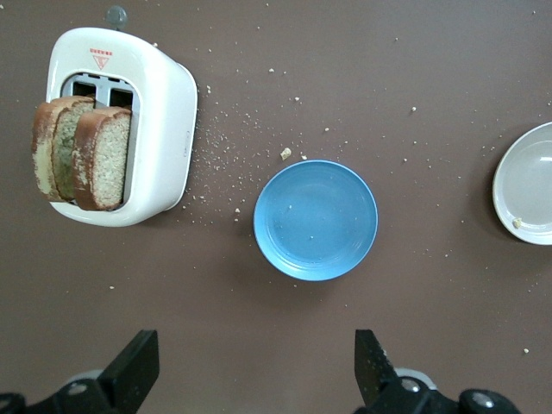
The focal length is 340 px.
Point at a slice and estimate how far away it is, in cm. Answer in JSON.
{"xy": [100, 147], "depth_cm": 31.9}
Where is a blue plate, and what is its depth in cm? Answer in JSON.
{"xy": [315, 219], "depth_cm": 55.0}
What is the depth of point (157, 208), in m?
0.439
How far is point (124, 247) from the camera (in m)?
0.565
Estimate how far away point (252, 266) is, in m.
0.572
